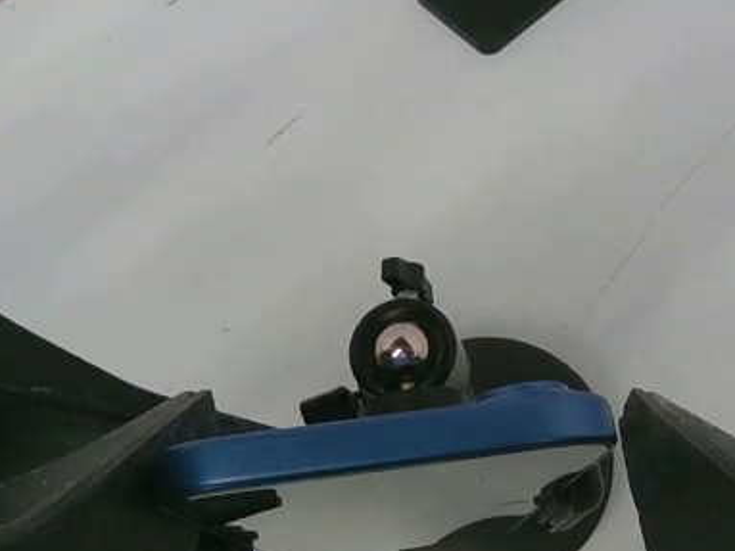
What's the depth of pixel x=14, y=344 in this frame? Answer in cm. Approximately 14.4 cm
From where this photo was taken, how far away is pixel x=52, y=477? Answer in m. Approximately 0.100 m
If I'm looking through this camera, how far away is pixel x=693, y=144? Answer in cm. Approximately 37.8 cm
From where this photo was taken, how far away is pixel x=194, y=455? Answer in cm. Approximately 11.8 cm
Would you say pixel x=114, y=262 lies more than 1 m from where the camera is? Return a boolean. False
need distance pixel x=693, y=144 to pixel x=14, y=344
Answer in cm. Approximately 34.0 cm
